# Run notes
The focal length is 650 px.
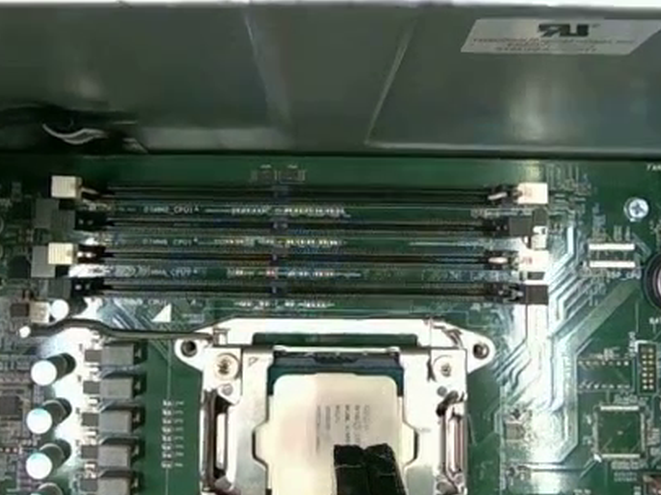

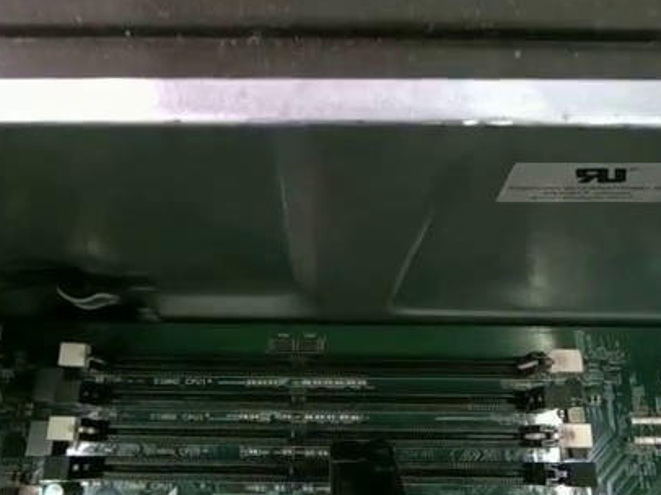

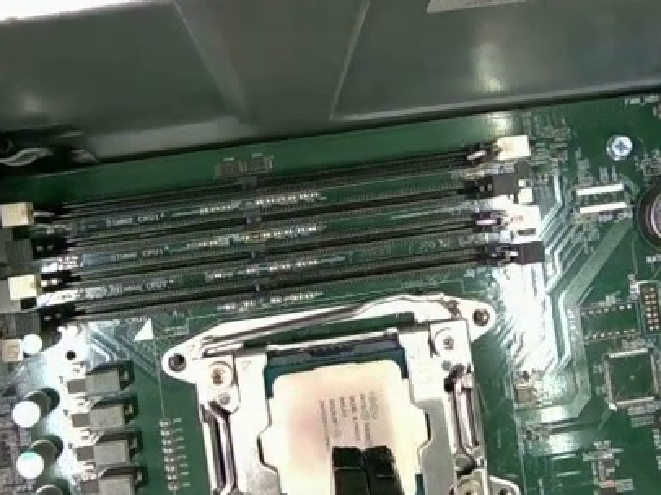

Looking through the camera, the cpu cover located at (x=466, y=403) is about 197 millimetres away.
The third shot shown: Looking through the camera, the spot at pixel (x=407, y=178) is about 199 millimetres away.
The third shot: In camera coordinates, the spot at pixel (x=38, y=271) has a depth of 179 millimetres.
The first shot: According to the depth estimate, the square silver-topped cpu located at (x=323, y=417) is 202 millimetres from the camera.
